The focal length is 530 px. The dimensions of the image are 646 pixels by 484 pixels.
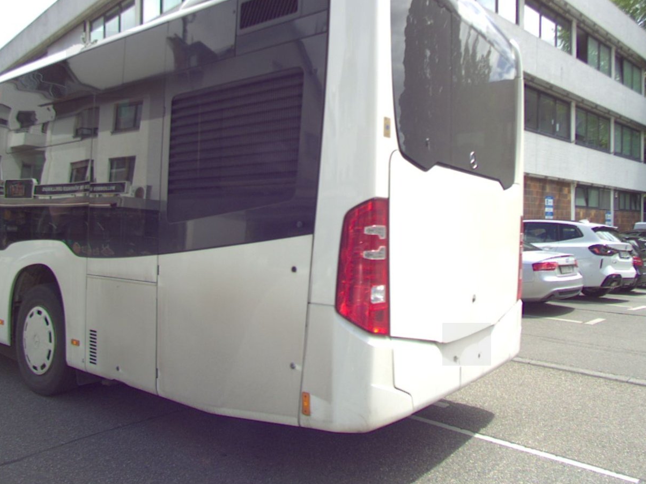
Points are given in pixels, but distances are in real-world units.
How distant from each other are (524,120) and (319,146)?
1.06 meters

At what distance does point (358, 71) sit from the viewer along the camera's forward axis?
2709mm

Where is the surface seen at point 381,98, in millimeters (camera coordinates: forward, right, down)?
(2621, 293, -691)

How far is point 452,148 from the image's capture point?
2.31m

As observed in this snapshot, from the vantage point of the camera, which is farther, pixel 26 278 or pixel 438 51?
pixel 26 278

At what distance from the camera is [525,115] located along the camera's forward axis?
216 cm

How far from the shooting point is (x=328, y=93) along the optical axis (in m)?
2.81

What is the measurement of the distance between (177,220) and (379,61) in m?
2.04

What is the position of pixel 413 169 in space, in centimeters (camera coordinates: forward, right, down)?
(253, 43, -33)

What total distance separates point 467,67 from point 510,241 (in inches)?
29.4

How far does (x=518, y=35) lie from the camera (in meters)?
2.17

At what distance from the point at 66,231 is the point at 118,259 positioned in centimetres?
142

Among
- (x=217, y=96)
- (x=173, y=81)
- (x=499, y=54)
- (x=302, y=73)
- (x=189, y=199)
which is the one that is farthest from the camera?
(x=217, y=96)

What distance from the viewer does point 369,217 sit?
2.56 m

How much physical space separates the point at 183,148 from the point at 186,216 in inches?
66.1

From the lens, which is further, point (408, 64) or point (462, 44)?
point (408, 64)

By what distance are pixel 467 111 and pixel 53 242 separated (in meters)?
3.65

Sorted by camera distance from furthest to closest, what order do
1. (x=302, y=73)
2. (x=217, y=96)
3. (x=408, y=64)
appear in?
1. (x=217, y=96)
2. (x=302, y=73)
3. (x=408, y=64)

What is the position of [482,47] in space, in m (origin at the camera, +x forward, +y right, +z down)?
(2.23, 0.67, -0.79)

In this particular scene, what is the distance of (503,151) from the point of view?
7.29 ft

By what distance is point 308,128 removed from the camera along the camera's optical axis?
2.85 metres

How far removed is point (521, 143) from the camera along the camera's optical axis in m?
2.13

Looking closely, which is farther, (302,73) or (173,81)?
(173,81)
